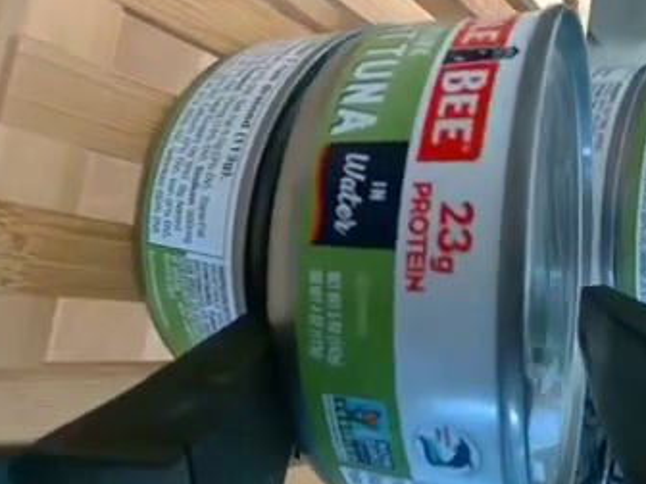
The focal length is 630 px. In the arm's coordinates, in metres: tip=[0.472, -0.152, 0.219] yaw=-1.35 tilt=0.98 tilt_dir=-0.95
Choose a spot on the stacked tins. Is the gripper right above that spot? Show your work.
Stacked tins: pixel (397, 256)
Where the gripper would land: (202, 287)
Gap right in the image ≈ -0.025 m, ignoring height (the point only appears right of the landing spot because of the viewpoint)
Gap up in the image ≈ 0.014 m
Image right, in the arm's axes = (cos(yaw), sin(yaw)) = (cos(-1.35), sin(-1.35)) = (0.219, -0.976)
Image up, in the arm's axes = (-sin(yaw), cos(yaw)) = (0.976, 0.219)
Move = gap right * image right + gap up * image up = -0.025 * (0.219, -0.976) + 0.014 * (0.976, 0.219) = (0.008, 0.027) m
Goal = tip + move = (0.472, -0.152) + (0.008, 0.027) = (0.480, -0.125) m
Length of the move = sqrt(0.008^2 + 0.027^2) = 0.028 m
Lined up (within 0.02 m)? 0.028 >= 0.02, so no
